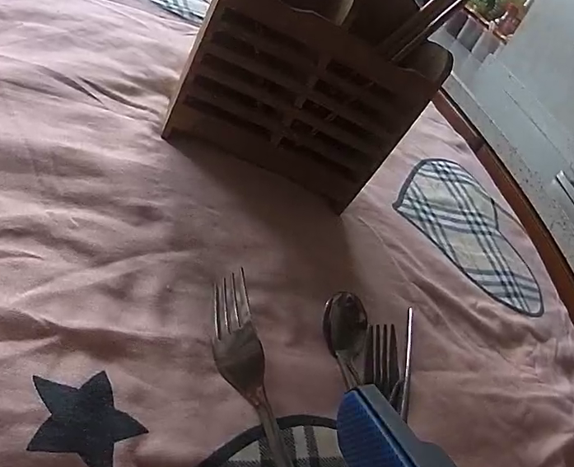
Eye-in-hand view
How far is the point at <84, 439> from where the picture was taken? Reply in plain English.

Along the camera's viewing axis, the point at <84, 439> is 15.8 cm out.

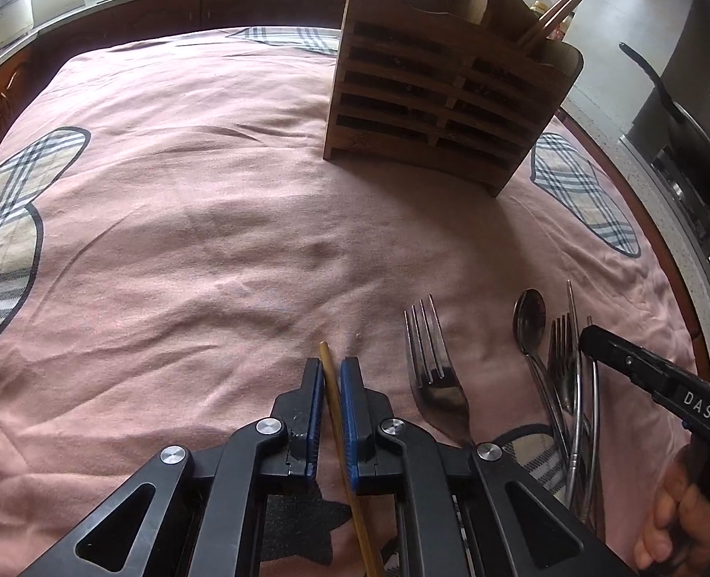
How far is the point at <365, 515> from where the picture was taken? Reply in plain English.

Along the camera's viewing axis, the point at <365, 515> is 9.8 cm out.

